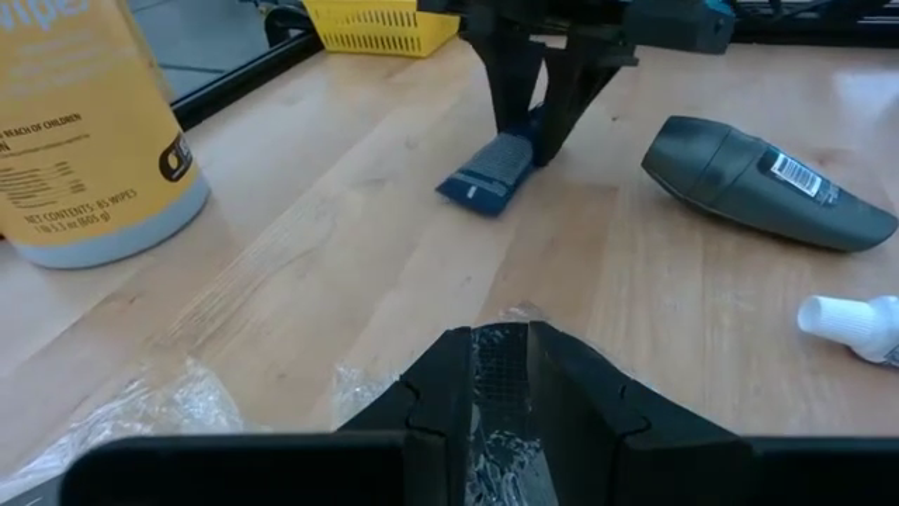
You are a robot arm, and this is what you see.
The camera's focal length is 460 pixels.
* **end effector advance needed to reach the yellow basket at <360, 27>:** 42 centimetres.
* **the yellow basket at <360, 27> vertical alignment error from the gripper's centerline, hand camera:** Up: 12 centimetres.
* **the yellow basket at <360, 27> lateral position vs fingertips:** Left: 11 centimetres.
